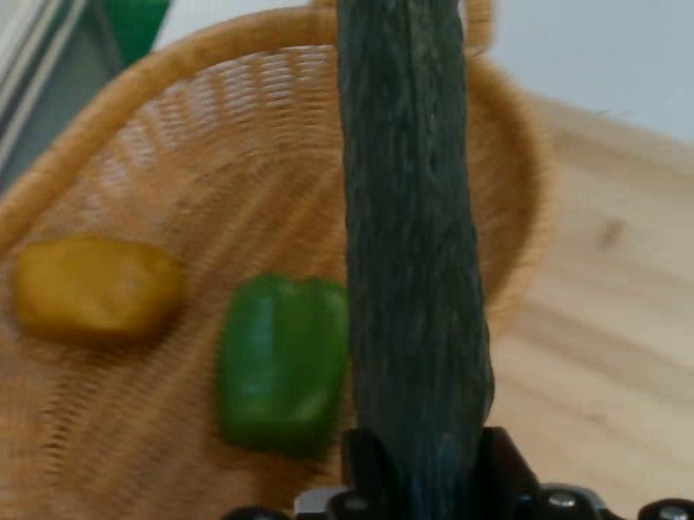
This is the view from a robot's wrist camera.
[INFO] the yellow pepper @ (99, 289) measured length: 8.7 cm
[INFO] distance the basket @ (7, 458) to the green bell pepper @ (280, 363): 15.8 cm
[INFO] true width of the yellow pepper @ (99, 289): 5.7 cm
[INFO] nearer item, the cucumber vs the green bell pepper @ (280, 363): The cucumber
